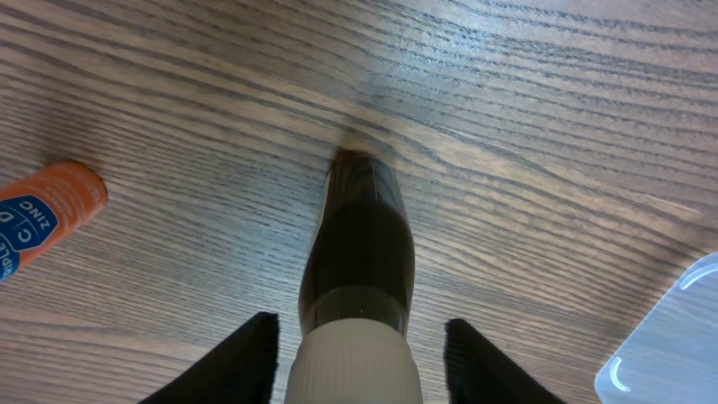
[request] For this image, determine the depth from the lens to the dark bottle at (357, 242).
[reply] 0.10m
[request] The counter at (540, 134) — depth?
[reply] 0.16m
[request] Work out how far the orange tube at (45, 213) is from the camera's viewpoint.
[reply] 0.14m
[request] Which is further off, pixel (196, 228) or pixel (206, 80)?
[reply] pixel (196, 228)
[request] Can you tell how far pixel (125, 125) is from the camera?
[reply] 0.15m
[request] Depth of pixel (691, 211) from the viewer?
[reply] 0.17m
